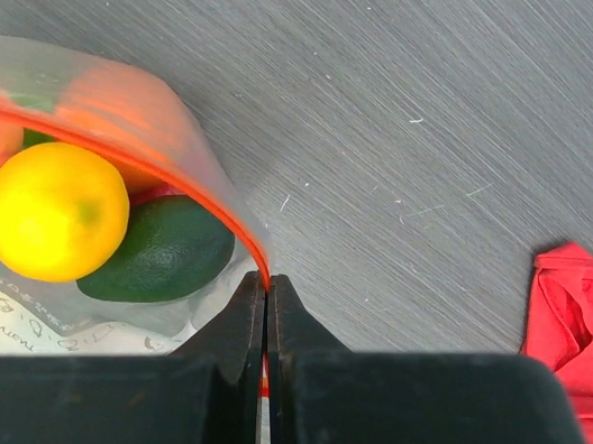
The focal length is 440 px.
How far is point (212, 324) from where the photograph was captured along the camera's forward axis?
0.095 metres

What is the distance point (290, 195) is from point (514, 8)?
0.841 feet

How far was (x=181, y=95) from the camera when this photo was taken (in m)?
0.347

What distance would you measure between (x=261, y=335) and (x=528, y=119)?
1.356 ft

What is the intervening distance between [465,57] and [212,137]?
23.2 centimetres

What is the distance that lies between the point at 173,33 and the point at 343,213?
20.4cm

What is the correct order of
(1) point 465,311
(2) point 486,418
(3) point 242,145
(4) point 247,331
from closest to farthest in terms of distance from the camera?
(2) point 486,418 < (4) point 247,331 < (3) point 242,145 < (1) point 465,311

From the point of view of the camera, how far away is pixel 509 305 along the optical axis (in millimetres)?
459

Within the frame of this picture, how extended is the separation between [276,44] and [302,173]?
0.351 feet

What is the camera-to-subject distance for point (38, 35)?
31.5 centimetres

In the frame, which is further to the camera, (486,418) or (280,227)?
(280,227)

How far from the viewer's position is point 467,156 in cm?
41.4

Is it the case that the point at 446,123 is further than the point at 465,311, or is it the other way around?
the point at 465,311

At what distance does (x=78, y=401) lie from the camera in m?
0.031

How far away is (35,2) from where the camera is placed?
311mm

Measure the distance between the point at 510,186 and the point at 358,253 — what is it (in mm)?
161

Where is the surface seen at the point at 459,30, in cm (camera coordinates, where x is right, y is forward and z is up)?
(14.1, 38.8, 16.5)

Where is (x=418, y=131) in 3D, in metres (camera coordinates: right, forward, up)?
(0.108, 0.398, 0.080)

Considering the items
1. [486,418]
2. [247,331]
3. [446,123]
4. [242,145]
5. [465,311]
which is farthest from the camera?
[465,311]

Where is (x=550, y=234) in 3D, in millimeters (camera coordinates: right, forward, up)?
(254, 452, -13)

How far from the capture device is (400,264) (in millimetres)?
421

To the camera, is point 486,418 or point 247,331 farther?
point 247,331

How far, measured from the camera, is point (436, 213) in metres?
0.419
